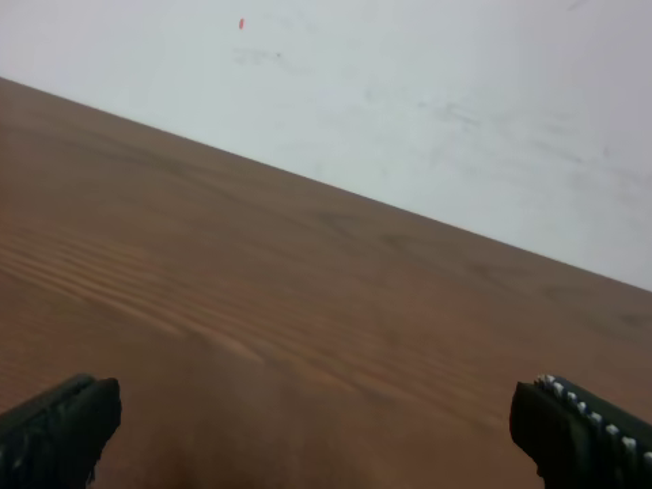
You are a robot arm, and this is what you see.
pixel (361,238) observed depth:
0.507 metres.
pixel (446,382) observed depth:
0.353 metres.
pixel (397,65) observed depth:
0.521 metres.
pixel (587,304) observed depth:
0.528 metres.
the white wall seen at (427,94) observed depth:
0.532 metres.
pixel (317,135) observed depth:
0.572 metres.
